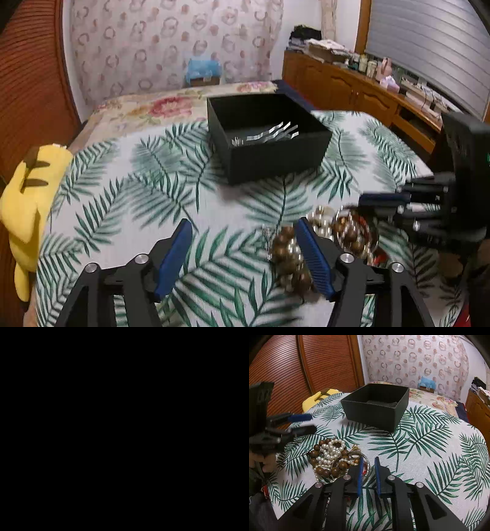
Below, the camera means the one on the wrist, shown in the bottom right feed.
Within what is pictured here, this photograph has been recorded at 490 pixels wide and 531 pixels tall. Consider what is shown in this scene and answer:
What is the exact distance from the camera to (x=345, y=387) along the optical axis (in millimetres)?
1071

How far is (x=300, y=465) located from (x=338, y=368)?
115.1cm

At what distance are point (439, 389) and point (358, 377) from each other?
1.590m

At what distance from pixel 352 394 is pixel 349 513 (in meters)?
0.247

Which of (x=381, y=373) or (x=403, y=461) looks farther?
(x=381, y=373)

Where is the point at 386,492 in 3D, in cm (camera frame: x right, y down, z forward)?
(1.4, 4.5, 6.5)

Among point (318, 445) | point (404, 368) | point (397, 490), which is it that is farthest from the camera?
point (404, 368)

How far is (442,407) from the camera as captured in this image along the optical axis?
720mm

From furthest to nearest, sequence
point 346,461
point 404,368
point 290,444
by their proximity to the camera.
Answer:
1. point 404,368
2. point 290,444
3. point 346,461

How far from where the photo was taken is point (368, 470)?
0.124m

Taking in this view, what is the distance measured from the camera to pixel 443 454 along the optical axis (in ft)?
0.412

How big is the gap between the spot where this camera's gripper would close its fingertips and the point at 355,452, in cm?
2.6

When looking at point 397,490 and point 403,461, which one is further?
point 403,461

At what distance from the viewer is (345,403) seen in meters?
0.192

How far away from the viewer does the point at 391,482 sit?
0.234ft

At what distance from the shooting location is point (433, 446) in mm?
143

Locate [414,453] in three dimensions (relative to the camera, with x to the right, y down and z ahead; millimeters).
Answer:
(77, 28, 141)

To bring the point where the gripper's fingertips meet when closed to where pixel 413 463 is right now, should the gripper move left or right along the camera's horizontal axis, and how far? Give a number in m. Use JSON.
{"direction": "right", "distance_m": 0.068}

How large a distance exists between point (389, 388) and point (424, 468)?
0.720ft

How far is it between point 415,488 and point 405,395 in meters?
0.183

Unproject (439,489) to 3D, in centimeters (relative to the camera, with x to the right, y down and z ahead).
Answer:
(10.4, 7.8, 9.0)

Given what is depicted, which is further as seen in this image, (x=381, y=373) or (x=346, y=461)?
(x=381, y=373)

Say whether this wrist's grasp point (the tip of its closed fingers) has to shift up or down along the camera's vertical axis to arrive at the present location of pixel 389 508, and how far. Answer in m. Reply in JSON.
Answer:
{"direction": "down", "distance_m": 0.056}

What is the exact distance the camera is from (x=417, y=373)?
1358 millimetres

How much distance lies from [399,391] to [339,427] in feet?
0.609

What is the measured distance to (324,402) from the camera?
0.364 metres

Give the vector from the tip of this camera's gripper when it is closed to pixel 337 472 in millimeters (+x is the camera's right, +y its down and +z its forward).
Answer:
(-45, 13, -11)
